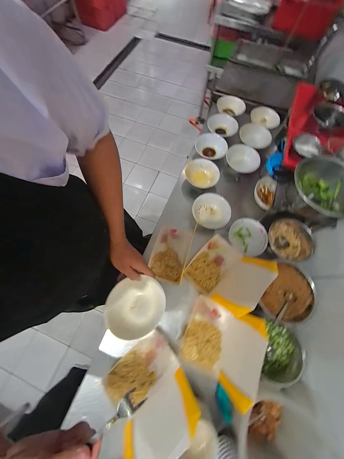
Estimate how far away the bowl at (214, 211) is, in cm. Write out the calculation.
Opposite edges: (191, 211), (231, 211)
True size ≈ 17.0 cm
Apparent size = 231 - 191 = 40 px
Focal length ≈ 160 px
Depth = focal length * true size / apparent size = 160 * 17.0 / 40 = 68.0 cm
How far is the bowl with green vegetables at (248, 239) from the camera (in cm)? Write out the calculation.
Opposite edges: (228, 237), (267, 237)
True size ≈ 16.2 cm
Apparent size = 267 - 228 = 39 px
Depth = focal length * true size / apparent size = 160 * 16.2 / 39 = 66.5 cm
